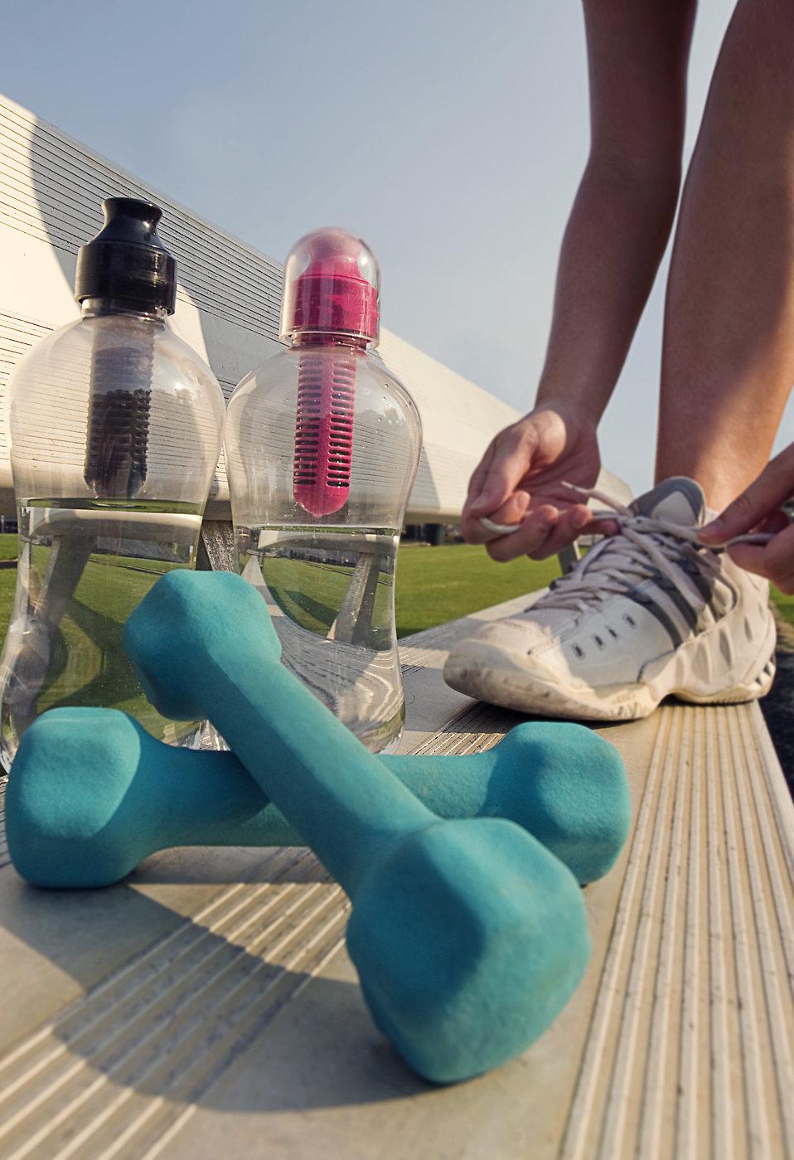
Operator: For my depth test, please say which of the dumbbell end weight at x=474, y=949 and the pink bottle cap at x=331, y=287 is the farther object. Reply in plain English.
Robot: Looks like the pink bottle cap.
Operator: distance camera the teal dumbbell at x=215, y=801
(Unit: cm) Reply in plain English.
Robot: That's 31.6cm.
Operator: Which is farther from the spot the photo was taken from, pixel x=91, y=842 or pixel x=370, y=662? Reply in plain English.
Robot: I'd go with pixel x=370, y=662.
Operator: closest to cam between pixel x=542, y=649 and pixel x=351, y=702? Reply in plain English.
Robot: Closer: pixel x=351, y=702
